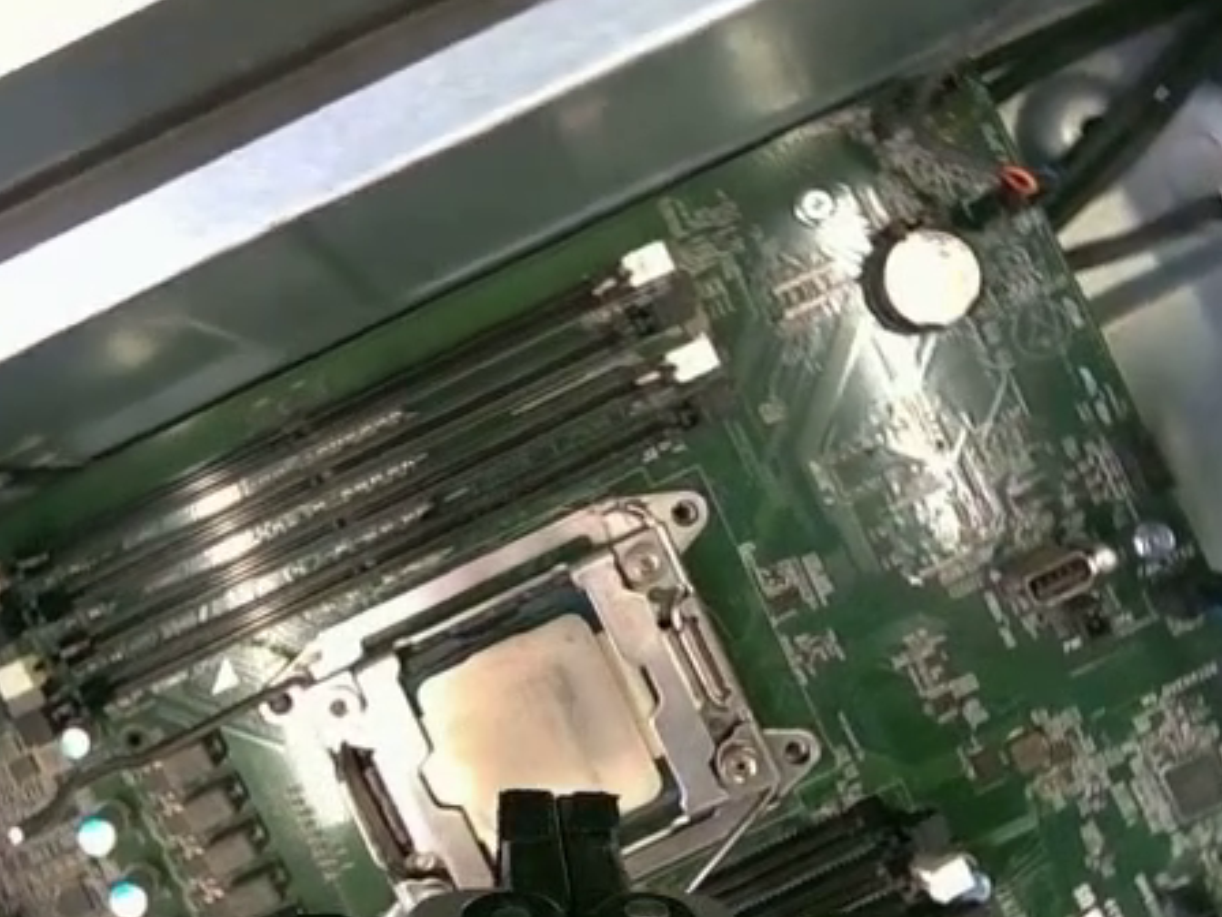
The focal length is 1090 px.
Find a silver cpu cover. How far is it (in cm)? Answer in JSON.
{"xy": [557, 664], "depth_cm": 22.0}
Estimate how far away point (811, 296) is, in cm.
22.7
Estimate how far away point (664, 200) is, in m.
0.227
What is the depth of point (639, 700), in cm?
22.1
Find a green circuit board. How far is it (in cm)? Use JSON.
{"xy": [885, 468], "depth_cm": 22.8}
